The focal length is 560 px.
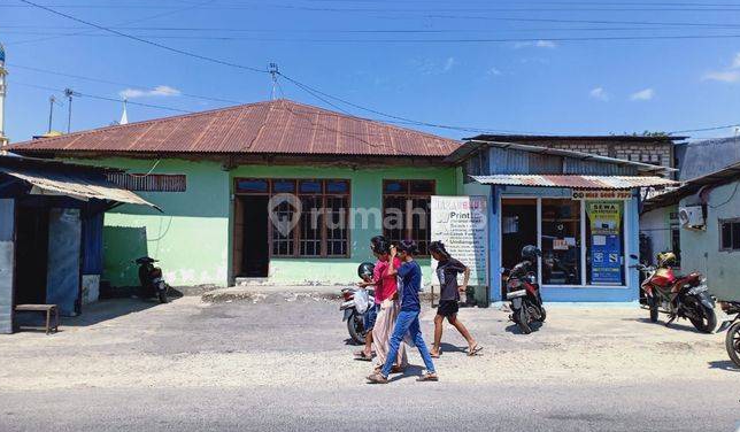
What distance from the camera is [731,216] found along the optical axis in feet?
44.7

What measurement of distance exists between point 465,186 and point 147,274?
8.14m

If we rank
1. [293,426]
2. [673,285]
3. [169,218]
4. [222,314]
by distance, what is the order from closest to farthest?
1. [293,426]
2. [673,285]
3. [222,314]
4. [169,218]

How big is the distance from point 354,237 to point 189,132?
5.43 m

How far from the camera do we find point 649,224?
1907cm

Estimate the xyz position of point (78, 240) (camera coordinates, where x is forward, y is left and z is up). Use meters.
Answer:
(11.56, 6.02, -0.51)

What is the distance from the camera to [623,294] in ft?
41.5

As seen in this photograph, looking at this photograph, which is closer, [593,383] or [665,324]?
[593,383]

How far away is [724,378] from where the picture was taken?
22.1 feet

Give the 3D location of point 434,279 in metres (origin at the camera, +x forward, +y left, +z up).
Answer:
(12.58, -1.47, -1.44)

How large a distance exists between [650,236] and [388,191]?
398 inches

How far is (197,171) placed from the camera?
46.7ft

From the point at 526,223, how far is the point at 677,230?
297 inches

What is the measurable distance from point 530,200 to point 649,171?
2.99m

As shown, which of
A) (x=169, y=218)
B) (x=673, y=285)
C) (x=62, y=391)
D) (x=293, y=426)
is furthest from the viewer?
(x=169, y=218)

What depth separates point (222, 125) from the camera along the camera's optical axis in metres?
16.3

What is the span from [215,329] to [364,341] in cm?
308

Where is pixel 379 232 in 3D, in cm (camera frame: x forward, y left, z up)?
(1475, -26, -44)

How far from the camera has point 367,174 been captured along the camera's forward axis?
48.4ft

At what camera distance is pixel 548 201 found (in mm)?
12886

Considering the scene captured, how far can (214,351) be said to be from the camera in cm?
841

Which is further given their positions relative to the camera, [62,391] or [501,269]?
[501,269]
